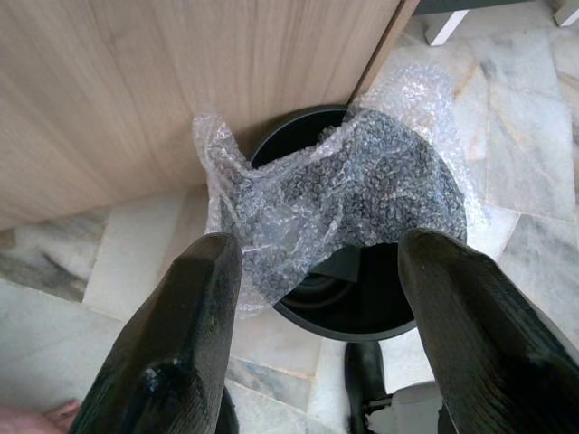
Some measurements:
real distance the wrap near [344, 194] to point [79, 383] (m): 0.541
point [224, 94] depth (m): 0.390
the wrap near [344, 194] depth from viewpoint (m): 0.443
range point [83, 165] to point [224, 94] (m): 0.199
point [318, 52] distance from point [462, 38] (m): 0.717
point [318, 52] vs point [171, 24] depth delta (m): 0.096
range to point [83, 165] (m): 0.439
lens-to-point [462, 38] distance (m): 0.905
